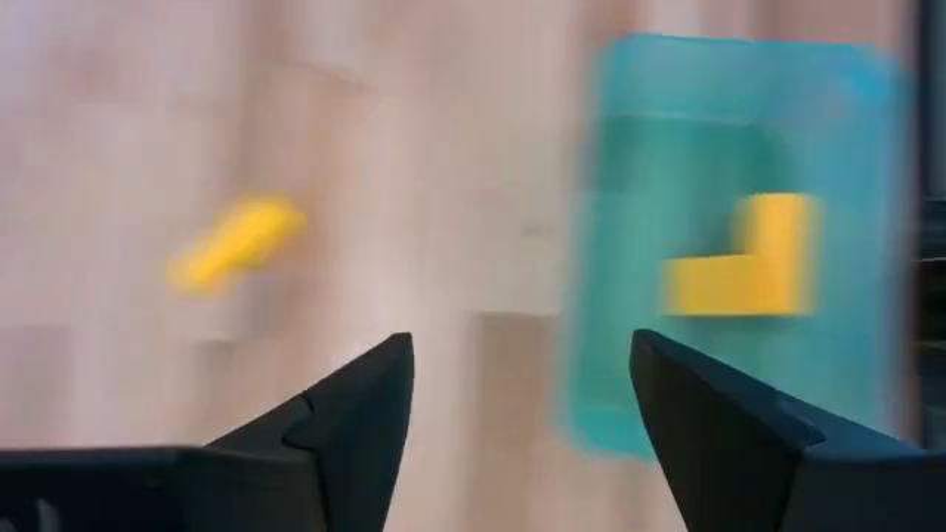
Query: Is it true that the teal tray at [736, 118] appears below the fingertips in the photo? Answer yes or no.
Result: No
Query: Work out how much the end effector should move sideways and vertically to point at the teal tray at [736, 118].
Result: Right by 135 millimetres, up by 45 millimetres
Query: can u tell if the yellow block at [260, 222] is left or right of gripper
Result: Left
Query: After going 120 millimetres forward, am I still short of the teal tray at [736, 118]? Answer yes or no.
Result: Yes
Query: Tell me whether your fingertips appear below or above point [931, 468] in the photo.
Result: Above
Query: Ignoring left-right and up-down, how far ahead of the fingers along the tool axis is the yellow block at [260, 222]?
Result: Approx. 174 millimetres
